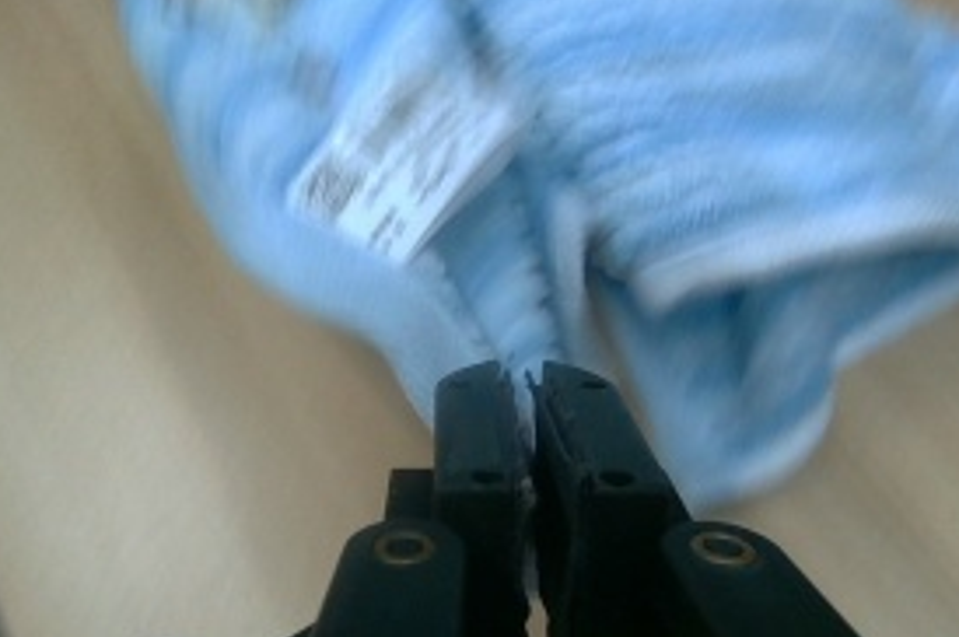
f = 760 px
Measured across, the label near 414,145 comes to 3.6 cm.
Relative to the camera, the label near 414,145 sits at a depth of 13.6 cm.
